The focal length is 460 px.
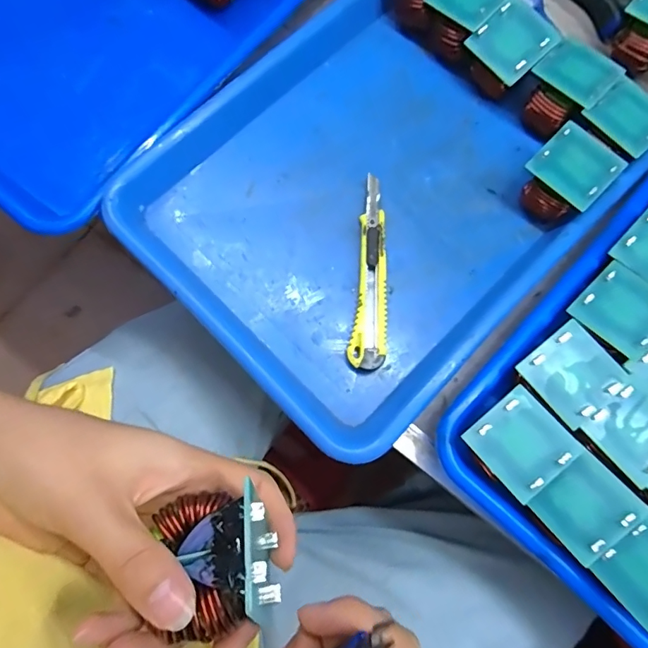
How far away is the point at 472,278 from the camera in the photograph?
1.066ft

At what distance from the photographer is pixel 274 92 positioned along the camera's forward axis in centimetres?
34.3

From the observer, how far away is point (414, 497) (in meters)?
0.480

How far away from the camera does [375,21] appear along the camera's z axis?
368 mm

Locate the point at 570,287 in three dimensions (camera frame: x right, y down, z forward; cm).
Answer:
(15.7, -2.3, 29.3)

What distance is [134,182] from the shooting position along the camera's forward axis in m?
0.311

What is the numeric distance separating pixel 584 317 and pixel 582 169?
99 millimetres

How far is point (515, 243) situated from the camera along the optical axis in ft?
1.087

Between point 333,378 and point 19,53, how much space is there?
36.9cm

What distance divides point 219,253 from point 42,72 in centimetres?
22.7

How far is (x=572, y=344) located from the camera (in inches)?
10.56

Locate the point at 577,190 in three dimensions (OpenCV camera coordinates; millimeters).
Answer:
(163, -86, 296)

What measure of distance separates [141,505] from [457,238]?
264mm

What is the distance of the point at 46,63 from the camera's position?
0.378 meters

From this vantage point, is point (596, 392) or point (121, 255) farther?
point (121, 255)

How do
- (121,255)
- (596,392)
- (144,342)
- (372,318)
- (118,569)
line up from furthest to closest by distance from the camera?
(121,255) → (144,342) → (372,318) → (596,392) → (118,569)

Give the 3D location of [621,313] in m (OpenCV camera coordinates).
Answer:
(0.175, -0.006, 0.271)

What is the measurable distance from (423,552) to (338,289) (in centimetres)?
23.6

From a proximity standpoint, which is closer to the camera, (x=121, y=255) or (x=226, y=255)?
(x=226, y=255)

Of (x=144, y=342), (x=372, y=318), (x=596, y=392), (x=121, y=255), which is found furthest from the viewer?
(x=121, y=255)

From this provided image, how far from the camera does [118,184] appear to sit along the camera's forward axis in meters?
0.302

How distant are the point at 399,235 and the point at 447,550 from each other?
261 mm

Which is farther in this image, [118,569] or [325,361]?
[325,361]
